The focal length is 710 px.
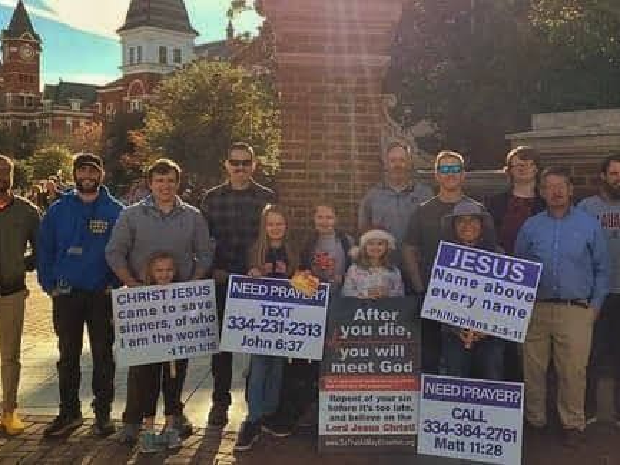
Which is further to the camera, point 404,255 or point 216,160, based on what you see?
point 216,160

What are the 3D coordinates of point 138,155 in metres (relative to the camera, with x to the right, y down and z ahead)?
(-9.59, -4.36, 41.61)

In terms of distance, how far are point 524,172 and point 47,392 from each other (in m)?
4.36

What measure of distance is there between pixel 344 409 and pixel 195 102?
30915mm

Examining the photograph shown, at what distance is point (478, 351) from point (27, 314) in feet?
25.4

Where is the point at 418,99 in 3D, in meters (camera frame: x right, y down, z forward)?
(3.53, -4.33, 22.97)

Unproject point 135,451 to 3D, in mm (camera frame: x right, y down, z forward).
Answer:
(-1154, 1461, 4924)

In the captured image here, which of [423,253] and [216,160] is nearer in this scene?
[423,253]

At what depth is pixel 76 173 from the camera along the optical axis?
5.13m

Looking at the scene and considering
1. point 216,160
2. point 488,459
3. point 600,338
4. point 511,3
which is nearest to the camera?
point 488,459

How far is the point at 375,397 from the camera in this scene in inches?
183

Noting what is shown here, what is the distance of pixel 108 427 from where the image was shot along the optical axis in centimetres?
523

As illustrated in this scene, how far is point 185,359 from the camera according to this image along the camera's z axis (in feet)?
16.9

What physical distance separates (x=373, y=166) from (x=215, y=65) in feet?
104

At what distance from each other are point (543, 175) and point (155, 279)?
268cm

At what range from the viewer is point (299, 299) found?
4749 millimetres

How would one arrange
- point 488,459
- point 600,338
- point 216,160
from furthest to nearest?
1. point 216,160
2. point 600,338
3. point 488,459

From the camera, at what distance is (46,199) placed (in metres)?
19.6

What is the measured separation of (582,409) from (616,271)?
39.8 inches

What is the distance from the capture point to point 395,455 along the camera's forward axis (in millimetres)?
4657

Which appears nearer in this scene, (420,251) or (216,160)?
(420,251)

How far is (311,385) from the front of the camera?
5.18 m

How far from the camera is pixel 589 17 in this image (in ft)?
64.8
